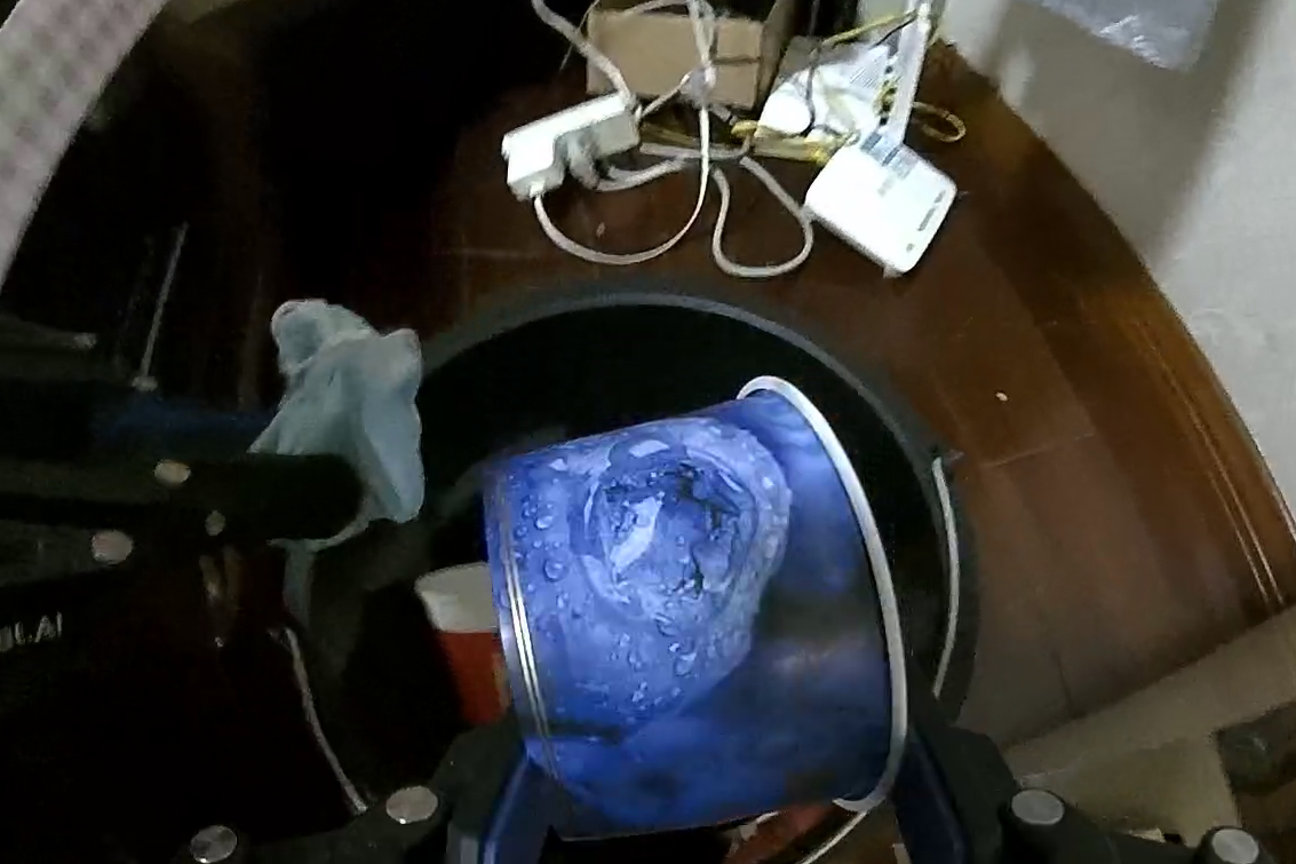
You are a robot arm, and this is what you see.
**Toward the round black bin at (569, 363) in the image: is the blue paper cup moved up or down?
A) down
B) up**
B

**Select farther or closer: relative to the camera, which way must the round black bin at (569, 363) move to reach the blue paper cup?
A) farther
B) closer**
B

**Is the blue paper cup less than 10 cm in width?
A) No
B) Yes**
B

